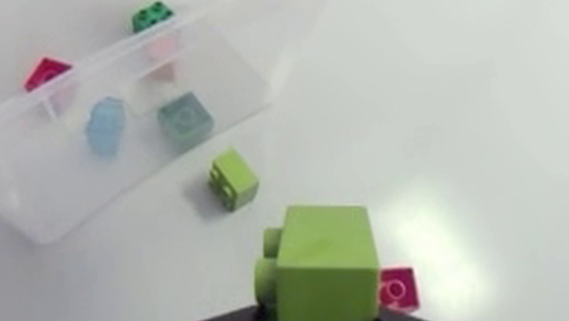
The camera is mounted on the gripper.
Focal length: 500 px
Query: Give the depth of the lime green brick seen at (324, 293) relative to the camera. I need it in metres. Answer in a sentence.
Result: The lime green brick seen at (324, 293) lies at roughly 0.093 m from the camera.
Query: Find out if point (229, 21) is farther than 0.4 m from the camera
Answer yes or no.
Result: No
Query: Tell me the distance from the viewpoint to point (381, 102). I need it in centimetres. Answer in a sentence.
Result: Point (381, 102) lies at roughly 44.0 cm from the camera.
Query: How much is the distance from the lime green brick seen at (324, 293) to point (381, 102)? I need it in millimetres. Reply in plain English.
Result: Straight-line distance, the lime green brick seen at (324, 293) to point (381, 102): 364 mm.
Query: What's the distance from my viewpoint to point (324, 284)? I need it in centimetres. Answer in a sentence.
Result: The range from the camera to point (324, 284) is 9.2 cm.
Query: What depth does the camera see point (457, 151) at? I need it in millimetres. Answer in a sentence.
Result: Point (457, 151) is at a depth of 430 mm.
